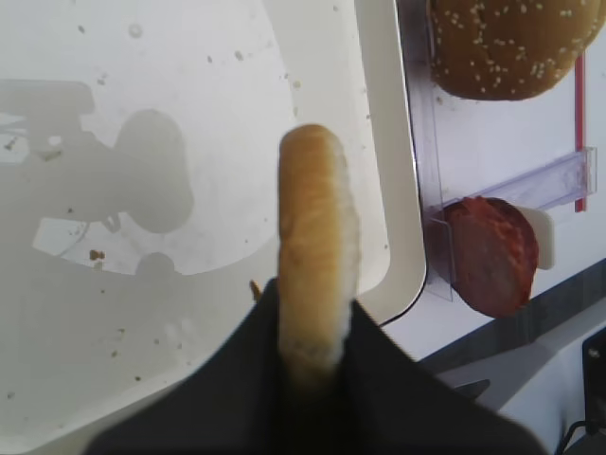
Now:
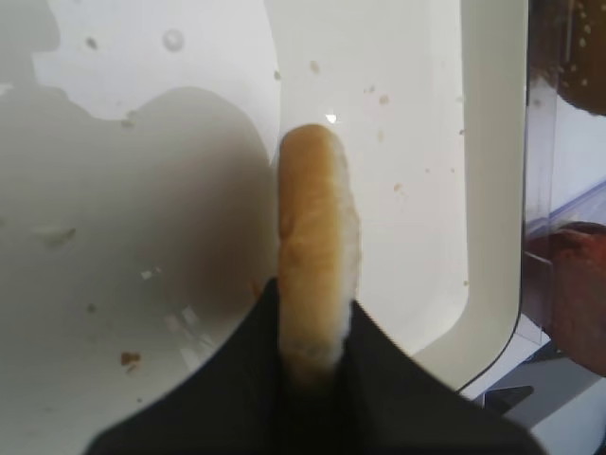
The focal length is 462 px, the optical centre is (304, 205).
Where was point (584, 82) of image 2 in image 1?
[446, 71]
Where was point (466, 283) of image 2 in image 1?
[386, 247]
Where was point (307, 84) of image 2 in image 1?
[233, 68]
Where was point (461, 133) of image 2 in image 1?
[368, 117]
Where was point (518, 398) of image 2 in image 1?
[477, 391]
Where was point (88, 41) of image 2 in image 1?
[79, 27]
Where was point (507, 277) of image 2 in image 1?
[414, 236]
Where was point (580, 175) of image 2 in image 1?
[493, 167]
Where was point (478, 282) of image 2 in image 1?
[396, 244]
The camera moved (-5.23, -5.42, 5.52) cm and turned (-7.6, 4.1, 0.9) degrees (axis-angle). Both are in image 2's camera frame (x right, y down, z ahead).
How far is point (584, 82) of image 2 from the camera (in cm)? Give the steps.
Match in image 1: (446, 71)
Lens distortion: small
Corrected for the turn = (446, 71) rotated by (7.6, -4.1, -0.9) degrees = (414, 3)
Shift in x = 414 − 584 = -170 px
Pixels from centre = 414 − 304 = 110 px
Depth = (focal length × move right − pixels from centre × move ahead) / shift = (462 × (-5.23) − 110 × 5.52) / (-170) = (-2416.26 − 607.2) / (-170) = -3023.46 / (-170) = 17.8 cm
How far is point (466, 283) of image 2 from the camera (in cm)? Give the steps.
Match in image 1: (386, 247)
Lens distortion: small
Corrected for the turn = (386, 247) rotated by (7.6, -4.1, -0.9) degrees = (352, 184)
Shift in x = 352 − 466 = -114 px
Pixels from centre = 352 − 304 = 48 px
Depth = (focal length × move right − pixels from centre × move ahead) / shift = (462 × (-5.23) − 48 × 5.52) / (-114) = (-2416.26 − 264.96) / (-114) = -2681.22 / (-114) = 23.5 cm
